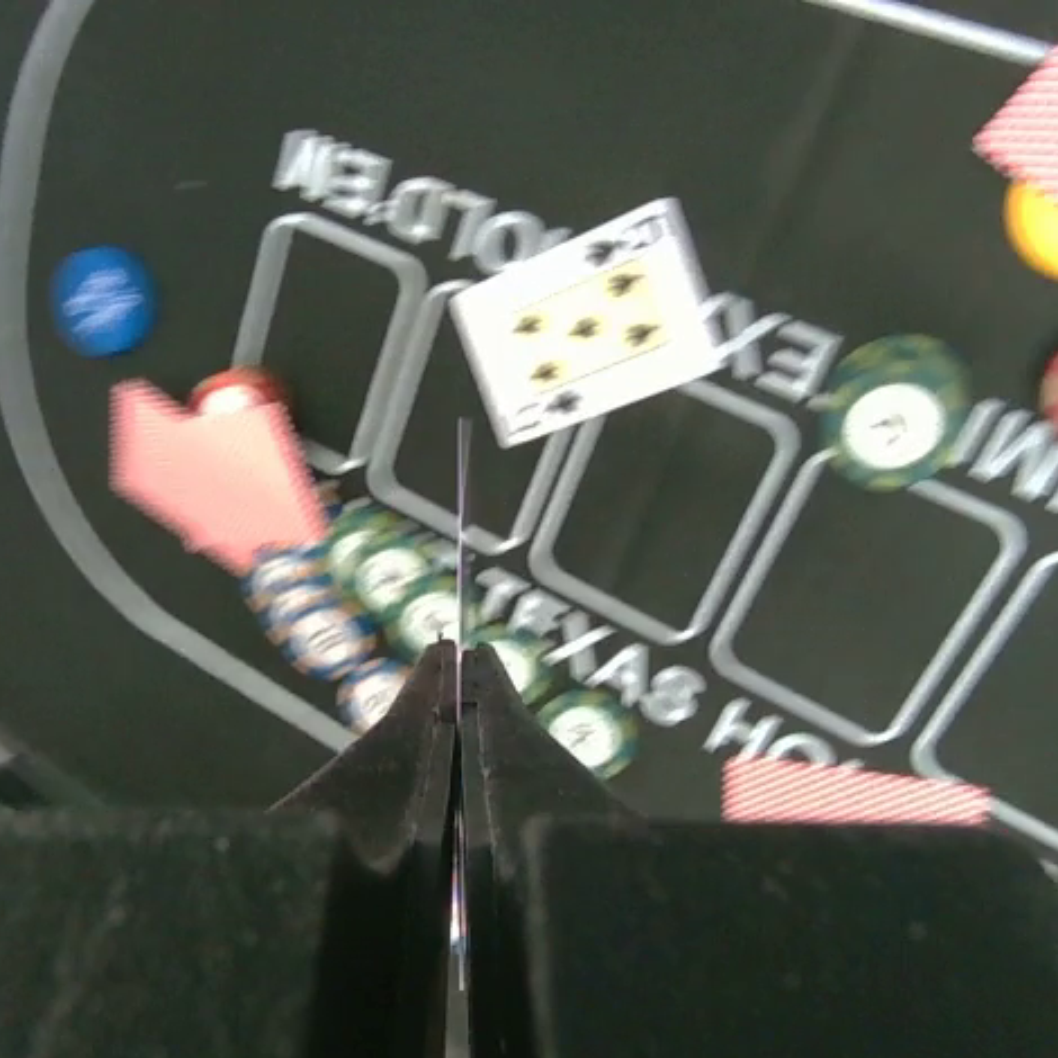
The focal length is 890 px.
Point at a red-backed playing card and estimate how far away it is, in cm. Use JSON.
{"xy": [766, 788], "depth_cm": 34.3}
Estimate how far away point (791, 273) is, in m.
0.296
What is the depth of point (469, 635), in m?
0.370
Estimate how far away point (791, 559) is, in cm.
31.9
